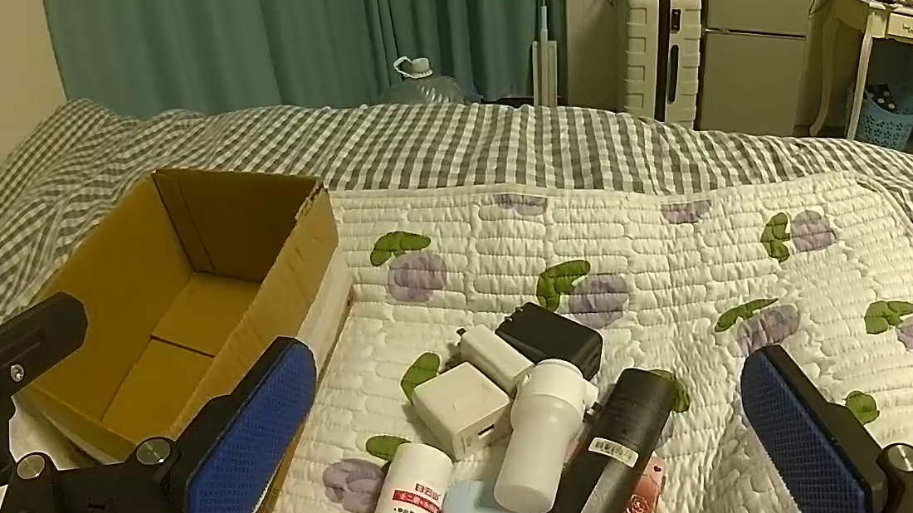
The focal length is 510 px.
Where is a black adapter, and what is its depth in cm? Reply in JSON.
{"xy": [553, 336], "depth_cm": 33.7}
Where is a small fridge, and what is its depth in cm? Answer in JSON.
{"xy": [752, 37], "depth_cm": 166.7}
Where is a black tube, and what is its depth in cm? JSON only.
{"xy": [607, 469], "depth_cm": 25.5}
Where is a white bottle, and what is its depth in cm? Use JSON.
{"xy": [542, 436], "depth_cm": 26.0}
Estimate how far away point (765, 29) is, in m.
1.647
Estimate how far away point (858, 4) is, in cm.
153.0
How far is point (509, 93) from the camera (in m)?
2.384
